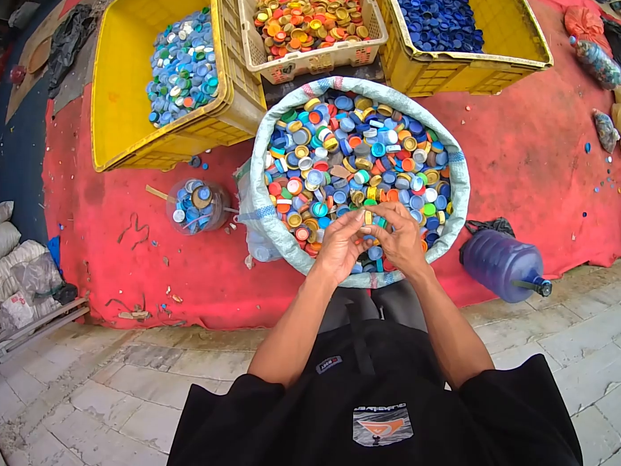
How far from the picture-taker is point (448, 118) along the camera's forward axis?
3.599 feet

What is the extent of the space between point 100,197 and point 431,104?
1.924 metres

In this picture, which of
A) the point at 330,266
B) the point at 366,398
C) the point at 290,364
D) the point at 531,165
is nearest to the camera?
the point at 366,398

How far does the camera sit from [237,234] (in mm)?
1357

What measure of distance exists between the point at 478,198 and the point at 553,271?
0.729 meters

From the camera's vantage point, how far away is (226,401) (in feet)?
0.974

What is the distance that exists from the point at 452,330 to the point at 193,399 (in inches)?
15.51

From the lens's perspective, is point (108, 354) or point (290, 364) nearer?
point (290, 364)

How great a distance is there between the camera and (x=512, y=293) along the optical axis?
804 mm

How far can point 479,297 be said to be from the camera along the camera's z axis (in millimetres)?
1092

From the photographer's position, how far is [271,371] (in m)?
0.362

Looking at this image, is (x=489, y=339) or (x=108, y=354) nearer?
(x=489, y=339)

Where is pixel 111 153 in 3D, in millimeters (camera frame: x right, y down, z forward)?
(-544, -214, 573)

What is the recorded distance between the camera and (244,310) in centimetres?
140.0

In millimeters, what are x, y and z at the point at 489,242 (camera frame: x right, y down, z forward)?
(764, 37, 990)

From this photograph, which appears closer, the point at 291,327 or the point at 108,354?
the point at 291,327

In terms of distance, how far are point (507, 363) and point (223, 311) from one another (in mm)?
1346

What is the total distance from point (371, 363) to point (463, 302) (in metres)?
0.984

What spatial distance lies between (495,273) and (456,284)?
0.977 ft

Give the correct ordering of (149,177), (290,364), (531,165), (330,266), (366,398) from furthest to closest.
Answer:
(149,177) > (531,165) > (330,266) > (290,364) > (366,398)

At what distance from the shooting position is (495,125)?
104.9 centimetres

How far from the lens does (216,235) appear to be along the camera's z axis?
1344 mm

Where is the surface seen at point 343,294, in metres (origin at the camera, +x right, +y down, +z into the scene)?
(0.097, 0.181, 0.790)
